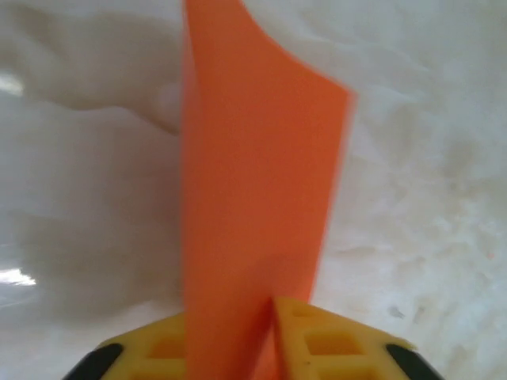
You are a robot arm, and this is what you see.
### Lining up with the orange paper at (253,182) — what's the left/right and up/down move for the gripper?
Just 0.0 cm to the left and 3.2 cm up.

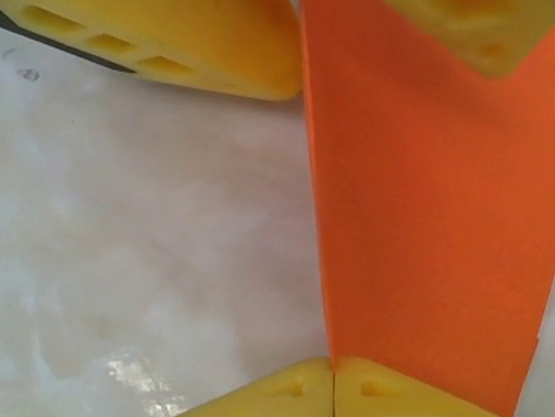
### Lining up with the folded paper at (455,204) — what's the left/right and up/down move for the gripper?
Just 2.7 cm to the right and 0.4 cm up.

